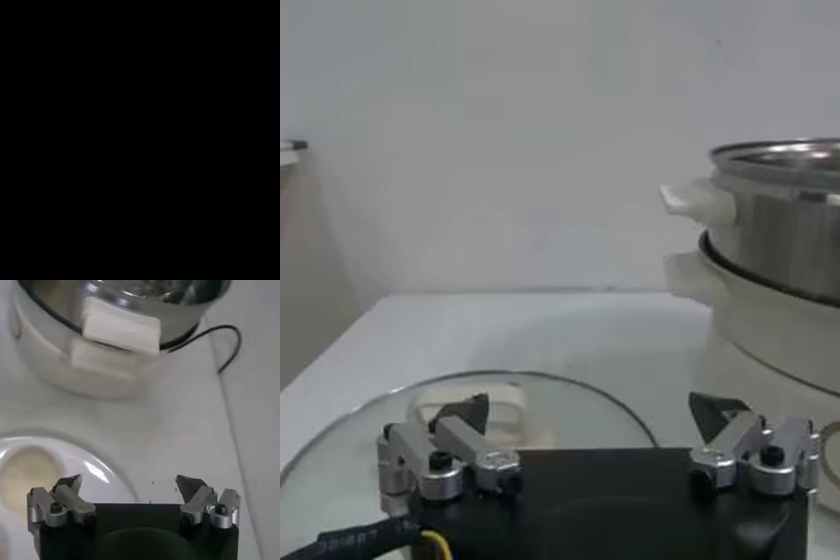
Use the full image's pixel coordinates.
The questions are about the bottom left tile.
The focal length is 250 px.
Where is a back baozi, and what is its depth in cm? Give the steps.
Position in the image: (28, 478)
Opposite edges: (4, 504), (47, 452)
Apparent size = √((47 − 4)² + (504 − 452)²) = 67 px
Actual size ≈ 8.7 cm
Distance from the camera = focal length × actual size ÷ apparent size = 250 × 8.7 ÷ 67 = 32.5 cm
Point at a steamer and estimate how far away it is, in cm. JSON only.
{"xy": [47, 350], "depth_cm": 37.9}
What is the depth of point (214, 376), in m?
0.521
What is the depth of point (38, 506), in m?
0.152
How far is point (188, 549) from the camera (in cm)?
12.0
